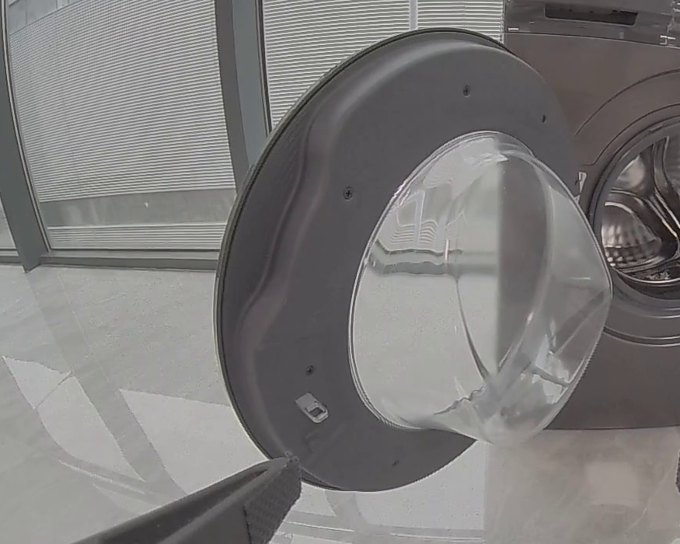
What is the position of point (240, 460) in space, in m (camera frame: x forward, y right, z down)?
(0.801, -0.215, 0.372)

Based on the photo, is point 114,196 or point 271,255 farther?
point 114,196

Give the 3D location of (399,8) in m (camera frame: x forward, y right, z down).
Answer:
(1.098, 0.133, -0.802)

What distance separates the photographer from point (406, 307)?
0.282 meters

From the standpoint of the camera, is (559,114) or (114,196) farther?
(114,196)

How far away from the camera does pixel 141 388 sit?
41.46 inches

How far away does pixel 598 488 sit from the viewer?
56.2 centimetres

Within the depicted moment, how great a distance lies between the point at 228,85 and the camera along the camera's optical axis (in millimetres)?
1226

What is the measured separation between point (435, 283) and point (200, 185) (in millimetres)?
1425

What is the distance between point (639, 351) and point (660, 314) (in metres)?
0.079

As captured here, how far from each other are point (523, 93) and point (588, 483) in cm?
66.6

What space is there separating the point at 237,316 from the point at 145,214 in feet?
5.378

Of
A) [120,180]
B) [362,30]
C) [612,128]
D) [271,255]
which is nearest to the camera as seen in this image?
[271,255]

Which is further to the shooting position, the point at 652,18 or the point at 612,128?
the point at 612,128

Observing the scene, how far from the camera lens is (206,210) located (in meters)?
1.573

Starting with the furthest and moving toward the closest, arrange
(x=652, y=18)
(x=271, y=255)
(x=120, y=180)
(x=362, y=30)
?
1. (x=120, y=180)
2. (x=362, y=30)
3. (x=652, y=18)
4. (x=271, y=255)

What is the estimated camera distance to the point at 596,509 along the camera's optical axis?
0.528 m

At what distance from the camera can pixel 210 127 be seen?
1398 mm

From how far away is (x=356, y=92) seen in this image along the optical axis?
24.1cm

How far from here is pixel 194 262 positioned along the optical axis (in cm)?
165.2

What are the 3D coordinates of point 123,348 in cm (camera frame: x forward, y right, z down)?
(123.3, -67.3, 22.8)

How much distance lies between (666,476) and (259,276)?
2.549ft
